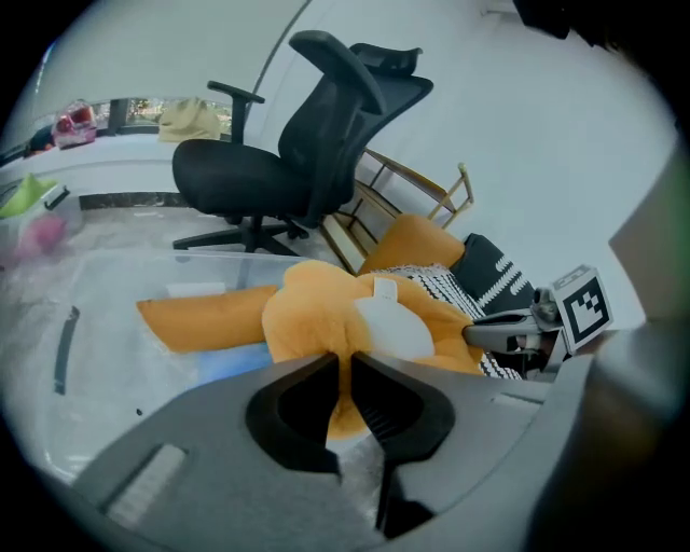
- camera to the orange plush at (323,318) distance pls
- 0.107 m.
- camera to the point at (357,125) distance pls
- 0.416 m.
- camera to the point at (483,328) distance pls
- 0.158 m.
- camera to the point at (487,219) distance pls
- 0.680 m.
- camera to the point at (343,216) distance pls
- 1.173 m.
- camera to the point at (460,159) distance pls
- 0.732 m.
